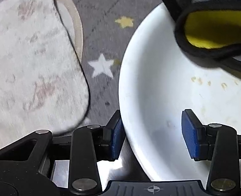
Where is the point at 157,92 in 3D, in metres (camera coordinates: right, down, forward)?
(0.027, -0.004, 0.171)

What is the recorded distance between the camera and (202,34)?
18.2 centimetres

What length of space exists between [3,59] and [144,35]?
0.18 m

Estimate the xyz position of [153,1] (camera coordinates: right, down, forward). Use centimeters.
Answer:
(3.6, -11.1, 25.5)

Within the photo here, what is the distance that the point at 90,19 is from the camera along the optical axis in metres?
0.26

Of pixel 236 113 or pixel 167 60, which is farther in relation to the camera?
pixel 167 60

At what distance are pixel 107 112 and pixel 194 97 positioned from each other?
0.07 meters

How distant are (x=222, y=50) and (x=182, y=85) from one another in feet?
0.14

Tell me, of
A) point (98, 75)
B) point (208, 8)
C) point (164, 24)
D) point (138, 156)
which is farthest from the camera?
point (98, 75)

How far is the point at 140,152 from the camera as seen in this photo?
0.13m

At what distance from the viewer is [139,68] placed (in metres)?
0.17

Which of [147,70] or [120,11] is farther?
[120,11]

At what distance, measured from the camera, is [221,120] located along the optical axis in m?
0.17

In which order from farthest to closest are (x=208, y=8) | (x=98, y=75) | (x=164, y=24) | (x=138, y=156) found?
(x=98, y=75) > (x=164, y=24) > (x=208, y=8) > (x=138, y=156)

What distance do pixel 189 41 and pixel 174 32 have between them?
0.01 meters

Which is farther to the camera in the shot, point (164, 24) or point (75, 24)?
point (75, 24)

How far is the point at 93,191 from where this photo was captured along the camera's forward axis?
68 mm

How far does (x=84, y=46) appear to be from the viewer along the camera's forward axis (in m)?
0.24

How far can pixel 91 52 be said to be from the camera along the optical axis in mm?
233

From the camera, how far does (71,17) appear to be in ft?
0.89

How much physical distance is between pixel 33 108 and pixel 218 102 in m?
0.16

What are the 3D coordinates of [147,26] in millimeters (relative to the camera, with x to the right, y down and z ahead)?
(20, -56, 178)

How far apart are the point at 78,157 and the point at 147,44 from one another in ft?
0.38
